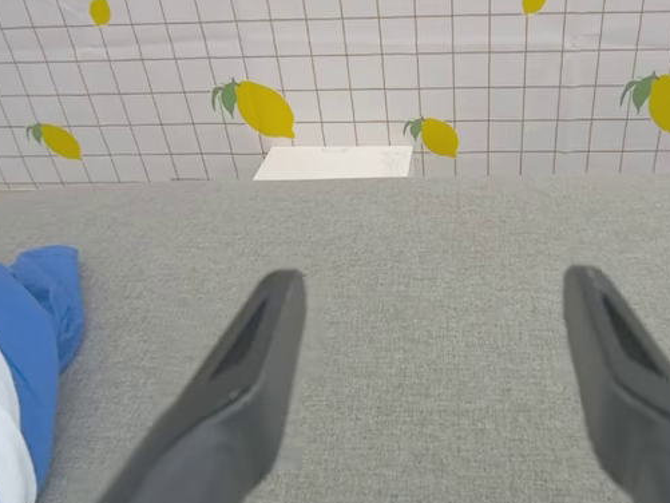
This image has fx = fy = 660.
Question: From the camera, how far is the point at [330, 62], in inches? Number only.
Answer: 36.4

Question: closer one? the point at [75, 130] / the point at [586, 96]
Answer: point at [586, 96]

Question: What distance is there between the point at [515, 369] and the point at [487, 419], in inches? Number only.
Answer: 1.2

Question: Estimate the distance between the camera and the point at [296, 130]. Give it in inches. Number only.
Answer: 39.4

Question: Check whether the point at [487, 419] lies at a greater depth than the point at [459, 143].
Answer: no

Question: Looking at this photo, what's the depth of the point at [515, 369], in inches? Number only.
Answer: 11.2

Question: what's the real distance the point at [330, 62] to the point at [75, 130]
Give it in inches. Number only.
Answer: 17.1

